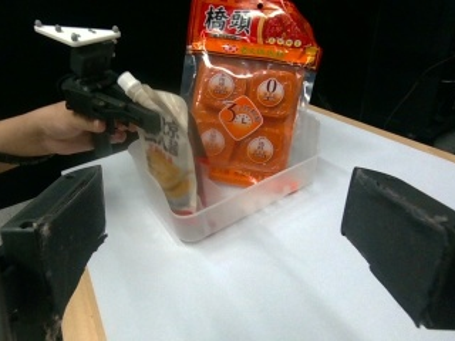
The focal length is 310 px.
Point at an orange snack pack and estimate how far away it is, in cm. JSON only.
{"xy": [252, 54], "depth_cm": 42.4}
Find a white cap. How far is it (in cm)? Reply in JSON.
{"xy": [127, 81], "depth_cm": 33.4}
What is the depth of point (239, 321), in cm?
28.3
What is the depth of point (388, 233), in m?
0.074
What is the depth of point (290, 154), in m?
0.442
